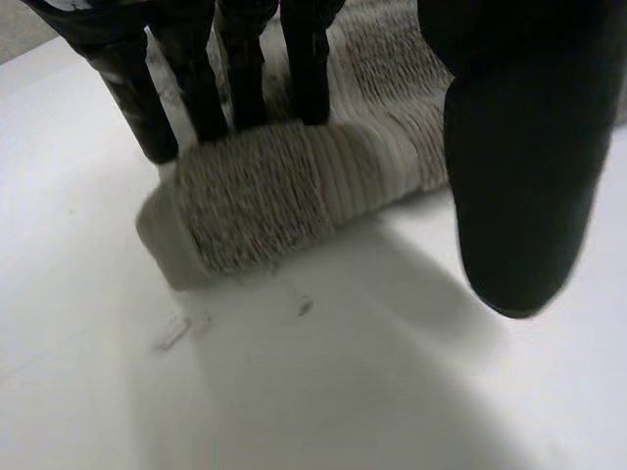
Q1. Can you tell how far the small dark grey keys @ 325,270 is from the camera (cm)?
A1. I don't see the small dark grey keys anywhere in the frame.

Q2. Give me the range from the camera to the towel @ 265,191. (in cm)
A2. about 14.1 centimeters

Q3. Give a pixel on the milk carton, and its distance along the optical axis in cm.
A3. No milk carton in view, so I can't say.

Q4. how far is pixel 387,224 from pixel 95,404 in real life
(in cm)
A4. about 12.8 centimeters

